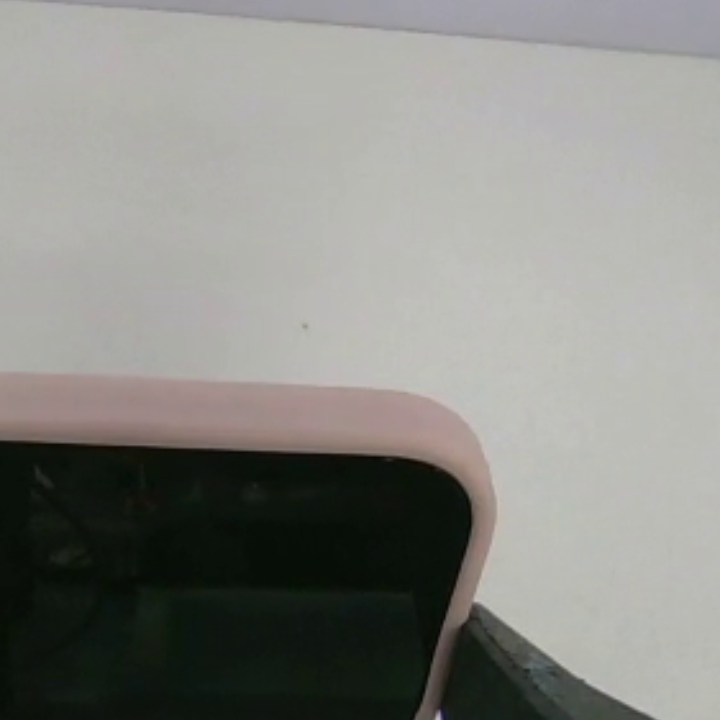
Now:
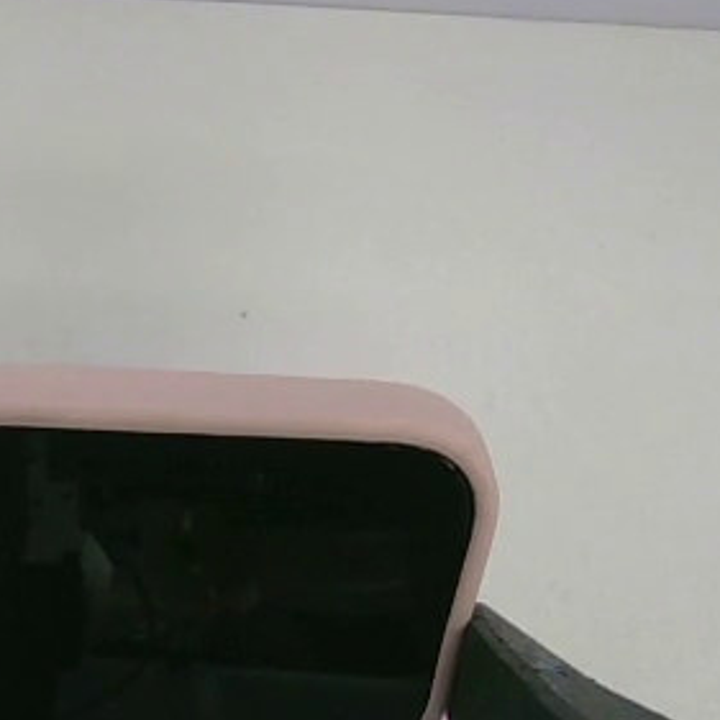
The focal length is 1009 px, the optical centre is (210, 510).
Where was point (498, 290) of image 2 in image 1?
[549, 312]
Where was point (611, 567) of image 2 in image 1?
[636, 583]
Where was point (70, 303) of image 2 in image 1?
[144, 306]
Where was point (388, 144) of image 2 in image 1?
[453, 166]
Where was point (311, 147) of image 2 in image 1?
[379, 165]
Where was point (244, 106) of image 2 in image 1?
[318, 123]
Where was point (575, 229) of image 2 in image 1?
[629, 255]
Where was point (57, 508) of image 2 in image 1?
moved
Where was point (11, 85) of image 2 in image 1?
[100, 96]
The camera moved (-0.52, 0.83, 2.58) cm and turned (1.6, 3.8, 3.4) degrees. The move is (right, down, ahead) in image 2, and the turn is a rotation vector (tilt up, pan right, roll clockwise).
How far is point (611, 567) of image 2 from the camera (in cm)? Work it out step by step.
In image 1: (636, 583)
Lens distortion: small
With the camera's turn undone = (636, 583) rotated by (-1.6, -3.8, -3.4) degrees = (564, 586)
Disparity in x = 564 - 611 = -47 px
Pixels from centre = 564 - 210 = 354 px
Depth = (focal length * move right - pixels from centre * move ahead) / disparity = (1009 * (-0.52) - 354 * 2.58) / (-47) = (-524.68 - 913.32) / (-47) = -1438 / (-47) = 30.6 cm
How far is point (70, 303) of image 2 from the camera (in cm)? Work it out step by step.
In image 1: (144, 306)
Lens distortion: small
With the camera's turn undone = (144, 306) rotated by (-1.6, -3.8, -3.4) degrees = (66, 340)
Disparity in y = 340 - 303 = 37 px
Pixels from centre = 340 - 510 = -170 px
Depth = (focal length * move down - pixels from centre * move ahead) / disparity = (1009 * 0.83 - (-170) * 2.58) / 37 = (837.47 - (-438.6)) / 37 = 1276.07 / 37 = 34.5 cm
